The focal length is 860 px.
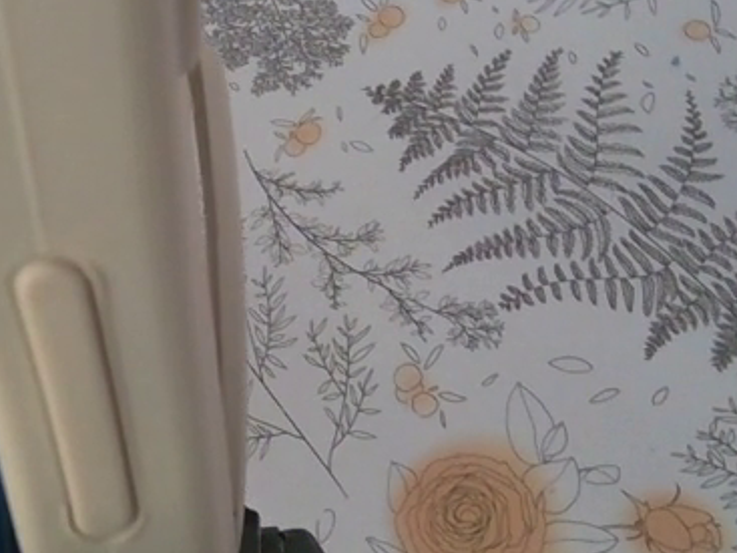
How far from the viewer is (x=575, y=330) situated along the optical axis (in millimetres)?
289

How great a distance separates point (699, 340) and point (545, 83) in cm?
10.6

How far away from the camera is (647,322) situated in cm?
28.7

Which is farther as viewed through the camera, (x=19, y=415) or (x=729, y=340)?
(x=729, y=340)

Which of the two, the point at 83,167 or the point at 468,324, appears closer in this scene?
the point at 83,167

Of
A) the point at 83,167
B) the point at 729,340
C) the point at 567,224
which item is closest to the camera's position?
the point at 83,167

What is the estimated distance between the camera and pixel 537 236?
0.30 m

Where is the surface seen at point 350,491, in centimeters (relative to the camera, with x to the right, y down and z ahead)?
(-0.7, 6.8, 27.7)

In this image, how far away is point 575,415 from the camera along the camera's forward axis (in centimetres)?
27.8

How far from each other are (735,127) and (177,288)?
302 mm

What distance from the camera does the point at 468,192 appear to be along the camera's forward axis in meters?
0.31

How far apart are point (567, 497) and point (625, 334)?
0.178 ft

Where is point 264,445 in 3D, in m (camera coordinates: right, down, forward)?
(-0.035, 0.056, 0.286)

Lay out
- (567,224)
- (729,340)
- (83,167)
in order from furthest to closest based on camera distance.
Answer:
(567,224) → (729,340) → (83,167)

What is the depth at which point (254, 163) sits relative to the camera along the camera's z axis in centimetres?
33.1

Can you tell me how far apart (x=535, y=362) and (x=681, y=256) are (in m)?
0.06

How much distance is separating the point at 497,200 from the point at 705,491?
0.11m

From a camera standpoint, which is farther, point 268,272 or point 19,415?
point 268,272

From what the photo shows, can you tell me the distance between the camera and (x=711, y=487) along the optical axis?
10.41 inches

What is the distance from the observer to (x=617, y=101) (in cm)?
32.0

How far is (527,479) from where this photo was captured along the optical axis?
0.891 feet

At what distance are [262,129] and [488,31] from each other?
9.3cm

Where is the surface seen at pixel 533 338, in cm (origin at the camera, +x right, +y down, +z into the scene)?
(5.1, 2.0, 28.9)
